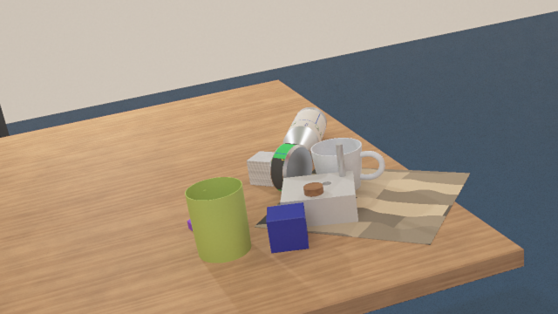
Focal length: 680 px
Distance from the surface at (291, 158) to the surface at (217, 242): 9.3 inches
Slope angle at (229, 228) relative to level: 89°
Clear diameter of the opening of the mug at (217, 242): 3.2 inches
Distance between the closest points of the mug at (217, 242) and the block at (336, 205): 2.3 inches
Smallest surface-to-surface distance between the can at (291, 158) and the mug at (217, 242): 5.2 inches
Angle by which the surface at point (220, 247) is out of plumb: 2°
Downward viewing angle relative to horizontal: 20°
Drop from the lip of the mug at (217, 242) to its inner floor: 3.6 inches
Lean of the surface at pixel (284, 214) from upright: 90°
